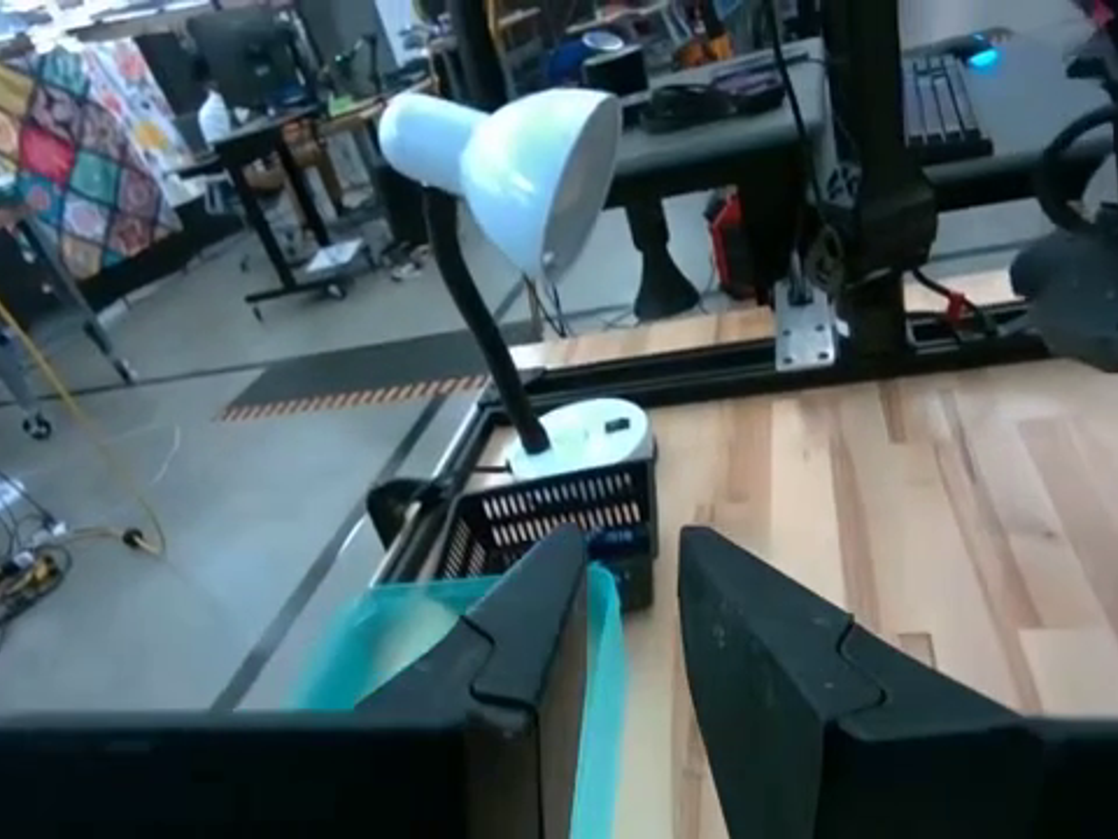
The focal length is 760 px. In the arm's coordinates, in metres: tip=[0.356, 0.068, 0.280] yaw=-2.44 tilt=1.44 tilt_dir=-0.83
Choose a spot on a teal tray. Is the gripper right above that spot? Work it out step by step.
Teal tray: at (397, 621)
Spot straight below the gripper: below the image
Offset right in the image ≈ -0.193 m
Offset up in the image ≈ 0.290 m
Image right, in the arm's axes = (cos(yaw), sin(yaw)) = (cos(-2.44), sin(-2.44)) = (-0.764, -0.645)
Image up, in the arm's axes = (-sin(yaw), cos(yaw)) = (0.645, -0.764)
Move = offset right × image right + offset up × image up = -0.193 × (-0.764, -0.645) + 0.290 × (0.645, -0.764) = (0.335, -0.097) m
Goal = tip + move = (0.356, 0.068) + (0.335, -0.097) = (0.691, -0.029) m
Length of the move = √(0.335² + (-0.097)²) = 0.349 m
Lined up (within 0.02 m)? 0.349 ≥ 0.02, so no
